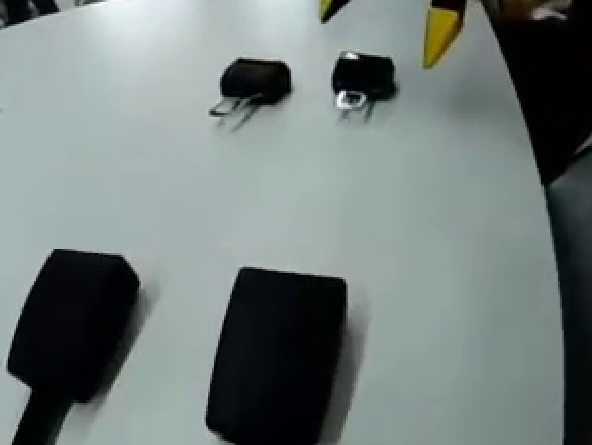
Q: From where this photo was taken, how far away is pixel (273, 387), in meters?
A: 0.146 m
Q: Tell me the distance from the camera to pixel (405, 253). Give it in meters.
A: 0.219 m
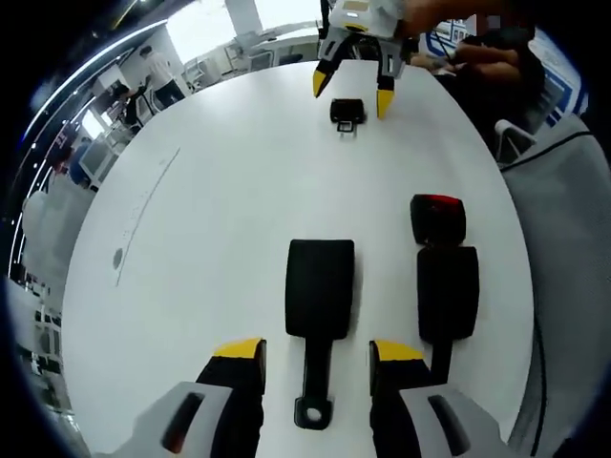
Q: From where this photo was taken, how far away is pixel (171, 379), in meters?
A: 0.143 m
Q: Tell me the distance from the camera to pixel (242, 309). Give it in meters.
A: 0.170 m
